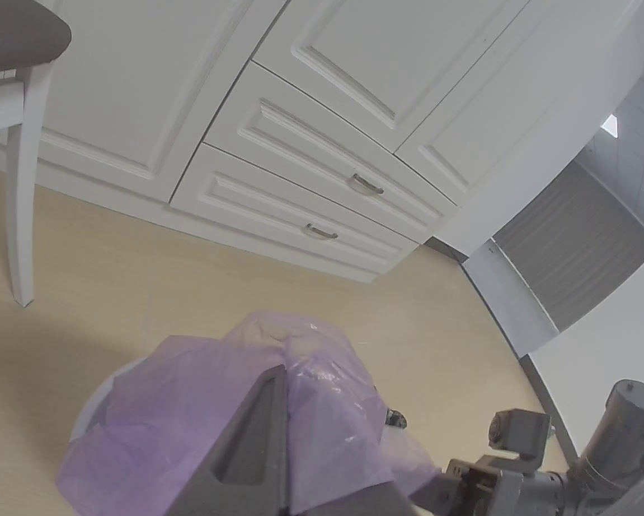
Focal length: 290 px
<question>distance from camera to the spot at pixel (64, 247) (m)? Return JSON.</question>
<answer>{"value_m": 0.436}</answer>
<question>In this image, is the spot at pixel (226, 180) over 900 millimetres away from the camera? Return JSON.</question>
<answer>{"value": false}</answer>
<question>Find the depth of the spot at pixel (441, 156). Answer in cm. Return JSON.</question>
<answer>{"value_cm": 71.6}</answer>
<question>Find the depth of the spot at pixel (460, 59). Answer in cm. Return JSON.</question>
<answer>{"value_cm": 50.8}</answer>
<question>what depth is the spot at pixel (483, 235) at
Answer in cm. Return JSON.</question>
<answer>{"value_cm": 229.8}</answer>
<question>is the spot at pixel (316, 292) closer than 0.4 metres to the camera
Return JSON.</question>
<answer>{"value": false}</answer>
